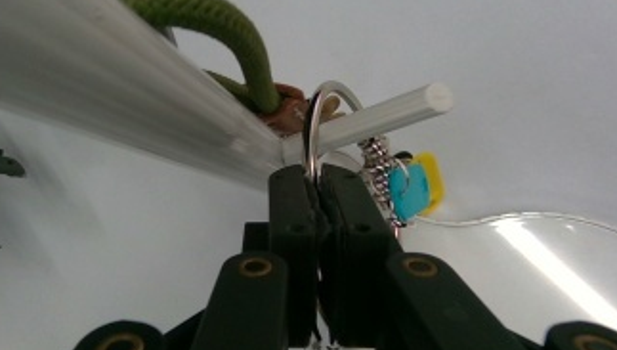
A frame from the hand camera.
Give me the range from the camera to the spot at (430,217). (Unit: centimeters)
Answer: 24.1
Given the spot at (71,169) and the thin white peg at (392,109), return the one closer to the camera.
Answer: thin white peg at (392,109)
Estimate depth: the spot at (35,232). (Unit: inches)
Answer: 12.1
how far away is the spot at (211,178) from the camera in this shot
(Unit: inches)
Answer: 11.0
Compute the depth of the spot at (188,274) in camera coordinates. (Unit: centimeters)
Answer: 27.5
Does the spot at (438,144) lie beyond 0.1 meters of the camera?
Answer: Yes
